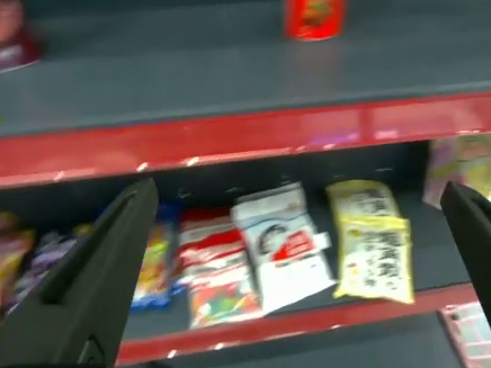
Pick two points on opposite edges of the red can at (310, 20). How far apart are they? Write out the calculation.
Actual size ≈ 6.6 cm
Opposite edges: (286, 20), (342, 20)
Apparent size = 342 − 286 = 56 px
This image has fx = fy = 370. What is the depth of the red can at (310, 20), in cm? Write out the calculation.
Distance from the camera = focal length × actual size / apparent size = 370 × 6.6 / 56 = 43.6 cm
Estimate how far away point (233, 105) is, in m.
0.336
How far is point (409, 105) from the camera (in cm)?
34.6
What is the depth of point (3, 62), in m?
0.390
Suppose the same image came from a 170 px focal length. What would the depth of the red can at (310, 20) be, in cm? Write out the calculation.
Distance from the camera = focal length × actual size / apparent size = 170 × 6.6 / 56 = 20.0 cm
